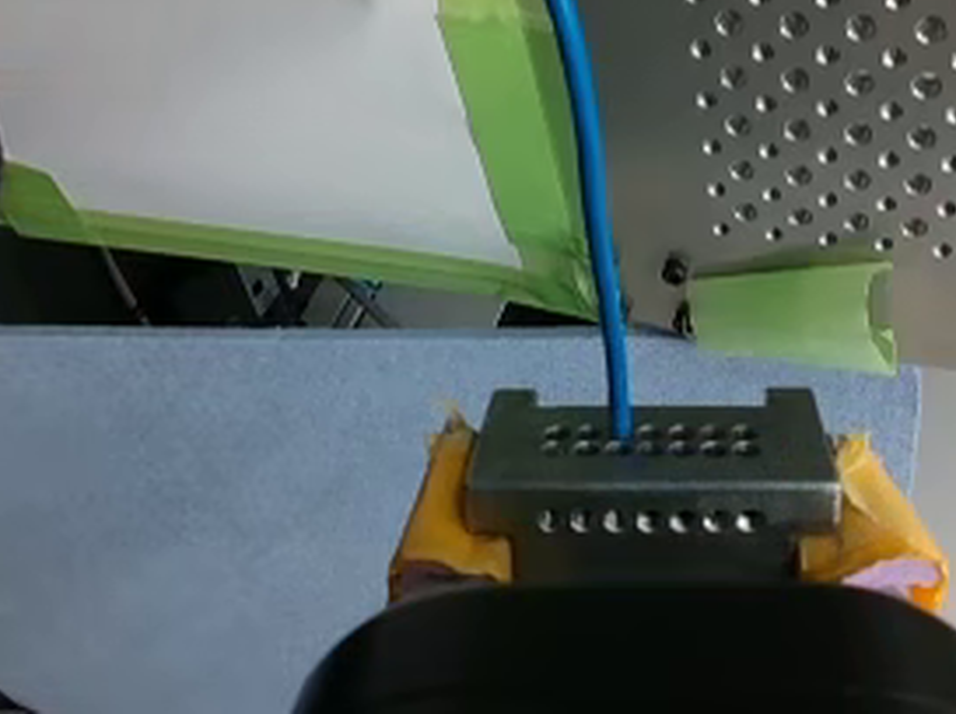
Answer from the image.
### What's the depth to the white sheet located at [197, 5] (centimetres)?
approximately 39.7 cm

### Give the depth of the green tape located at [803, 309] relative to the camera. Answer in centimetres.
approximately 40.4 cm

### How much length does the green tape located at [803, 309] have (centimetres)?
approximately 7.6 cm

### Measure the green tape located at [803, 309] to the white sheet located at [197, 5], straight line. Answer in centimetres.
approximately 25.6 cm

